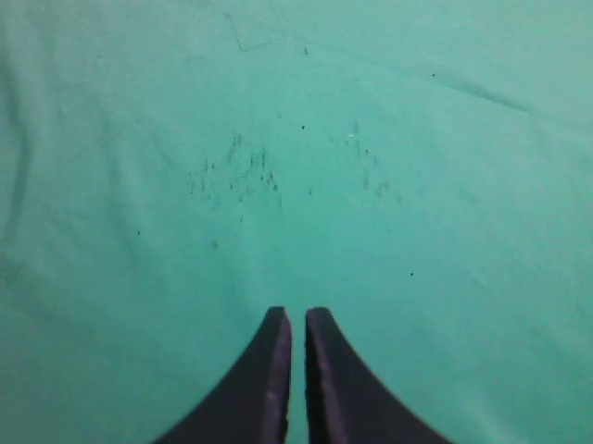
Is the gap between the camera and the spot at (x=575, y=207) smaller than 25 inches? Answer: Yes.
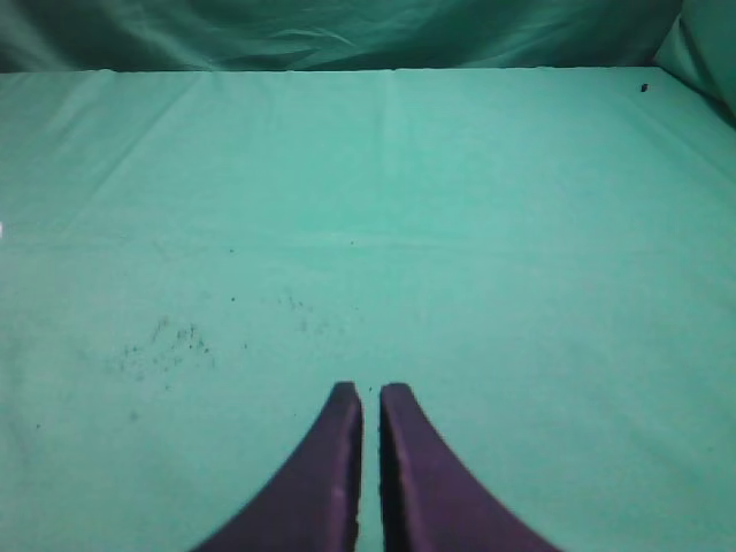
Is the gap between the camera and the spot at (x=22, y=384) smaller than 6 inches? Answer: No.
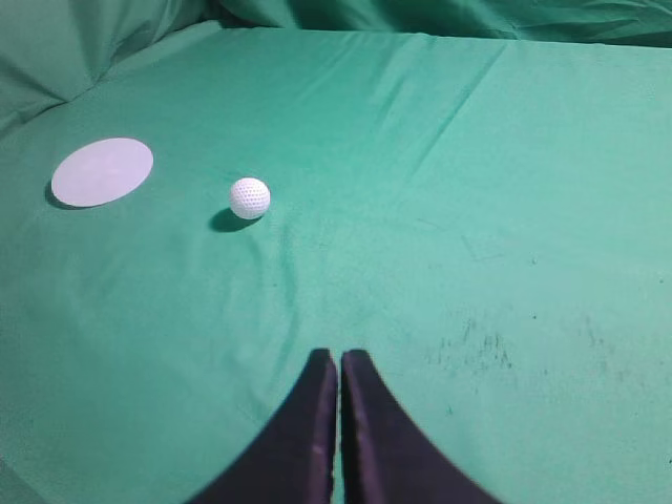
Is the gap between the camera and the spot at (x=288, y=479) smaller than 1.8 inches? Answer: No.
